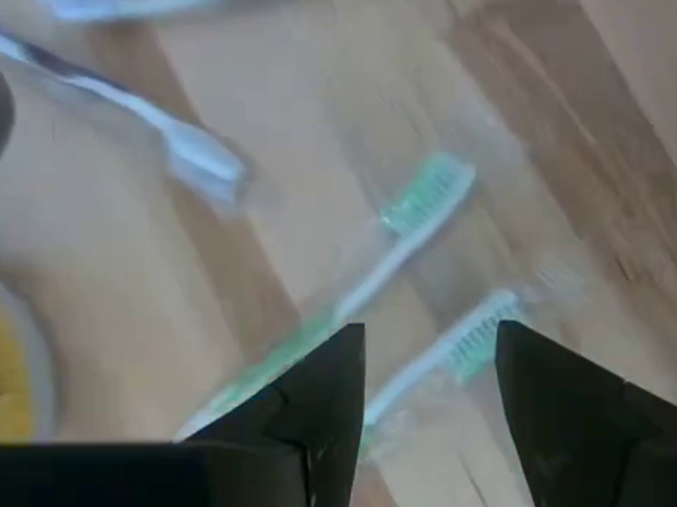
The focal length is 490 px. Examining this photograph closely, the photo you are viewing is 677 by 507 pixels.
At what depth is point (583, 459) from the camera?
0.065 metres

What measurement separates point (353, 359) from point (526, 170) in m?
0.094

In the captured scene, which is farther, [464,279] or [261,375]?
[261,375]

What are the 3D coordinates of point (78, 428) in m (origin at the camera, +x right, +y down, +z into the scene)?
(-0.114, 0.077, 0.227)

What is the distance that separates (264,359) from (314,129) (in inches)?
3.43

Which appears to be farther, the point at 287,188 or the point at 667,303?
the point at 287,188

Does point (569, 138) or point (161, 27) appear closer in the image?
point (569, 138)

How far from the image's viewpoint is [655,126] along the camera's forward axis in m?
0.133

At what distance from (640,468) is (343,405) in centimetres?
4.2

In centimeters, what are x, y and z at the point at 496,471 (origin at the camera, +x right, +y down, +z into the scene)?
(5.3, 7.4, 15.8)

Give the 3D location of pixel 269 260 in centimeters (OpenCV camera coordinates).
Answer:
(-2.5, 0.2, 18.4)

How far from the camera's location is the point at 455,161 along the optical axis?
0.156 meters

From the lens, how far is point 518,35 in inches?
5.71

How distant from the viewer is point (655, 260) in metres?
0.135

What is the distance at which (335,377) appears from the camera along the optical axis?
3.01 inches

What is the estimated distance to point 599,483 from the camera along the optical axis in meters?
0.061

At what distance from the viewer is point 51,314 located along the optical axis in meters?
0.227

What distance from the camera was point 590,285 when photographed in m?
0.142

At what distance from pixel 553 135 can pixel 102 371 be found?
0.202 meters

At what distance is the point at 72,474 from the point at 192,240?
165 millimetres

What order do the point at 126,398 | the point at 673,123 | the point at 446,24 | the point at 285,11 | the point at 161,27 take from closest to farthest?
the point at 673,123 → the point at 446,24 → the point at 285,11 → the point at 161,27 → the point at 126,398

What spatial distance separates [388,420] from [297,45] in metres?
0.136

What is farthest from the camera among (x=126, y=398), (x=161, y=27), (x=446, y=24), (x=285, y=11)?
(x=126, y=398)
